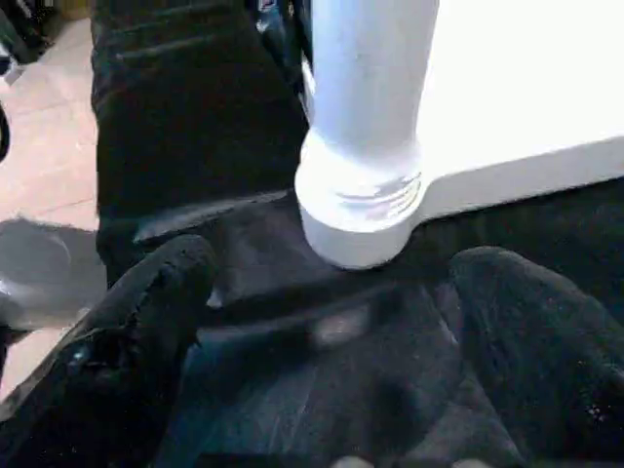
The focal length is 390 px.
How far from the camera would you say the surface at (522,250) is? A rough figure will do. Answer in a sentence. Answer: The depth is 18 cm.
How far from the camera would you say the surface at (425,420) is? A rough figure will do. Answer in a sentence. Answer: The depth is 14 cm.
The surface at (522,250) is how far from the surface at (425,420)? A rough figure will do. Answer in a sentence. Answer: I'd say 9 cm.
